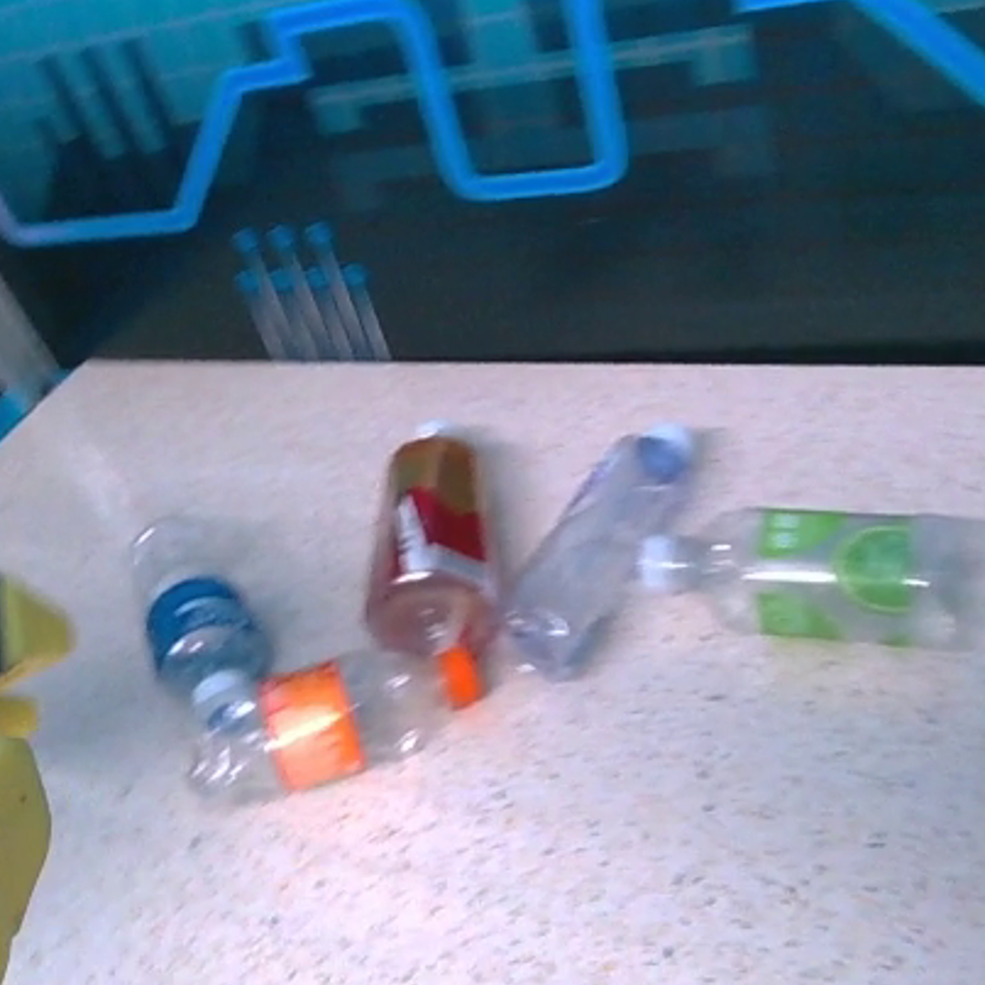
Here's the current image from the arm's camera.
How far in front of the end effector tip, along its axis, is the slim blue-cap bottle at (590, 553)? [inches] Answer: Something like 14.7 inches.
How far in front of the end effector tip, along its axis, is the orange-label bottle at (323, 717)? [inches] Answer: Something like 11.8 inches.
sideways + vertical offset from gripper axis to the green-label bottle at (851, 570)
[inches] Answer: Move the gripper 6.6 inches right and 7.6 inches down.
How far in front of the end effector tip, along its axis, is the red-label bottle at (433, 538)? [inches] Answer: Something like 14.9 inches.
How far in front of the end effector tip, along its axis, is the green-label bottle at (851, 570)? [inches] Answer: Something like 12.4 inches.
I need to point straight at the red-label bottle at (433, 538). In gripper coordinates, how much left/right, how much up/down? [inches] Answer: The alignment correction needed for the red-label bottle at (433, 538) in the end effector's frame is 1.6 inches left and 8.5 inches down.
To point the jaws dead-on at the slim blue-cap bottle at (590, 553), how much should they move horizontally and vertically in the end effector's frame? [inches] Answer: It's 1.8 inches right and 8.7 inches down.
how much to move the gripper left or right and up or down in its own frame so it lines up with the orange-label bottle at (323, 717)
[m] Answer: It's 0.092 metres left and 0.273 metres down.
